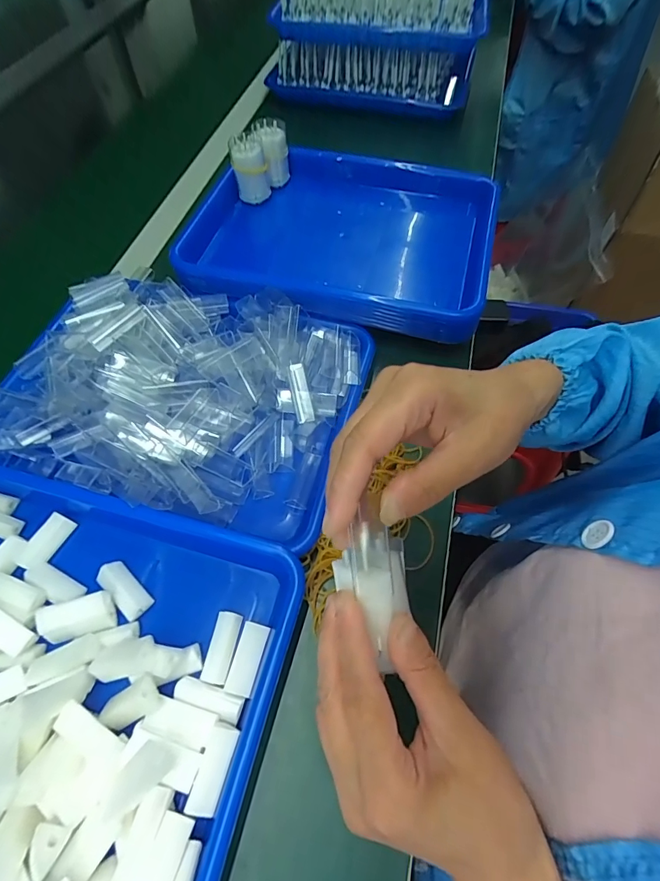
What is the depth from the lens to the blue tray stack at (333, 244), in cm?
49.8
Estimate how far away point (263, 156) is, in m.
0.501
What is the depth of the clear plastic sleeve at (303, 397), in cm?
37.9
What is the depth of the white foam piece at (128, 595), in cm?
32.1
